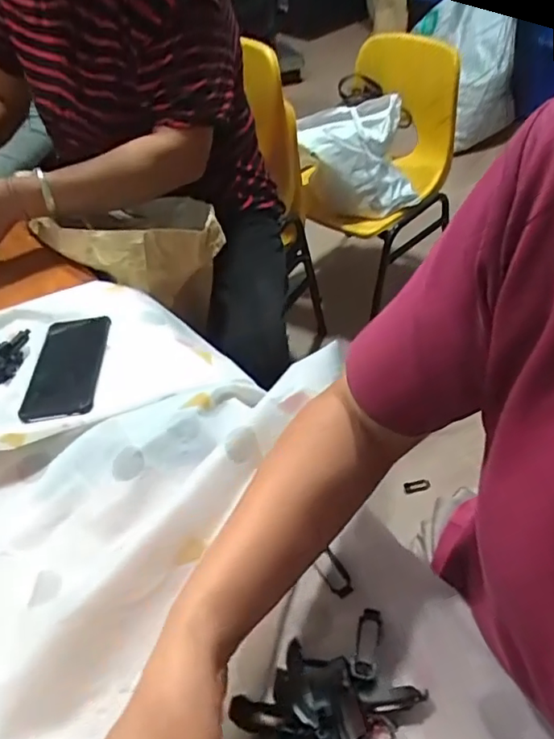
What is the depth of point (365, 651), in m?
0.400
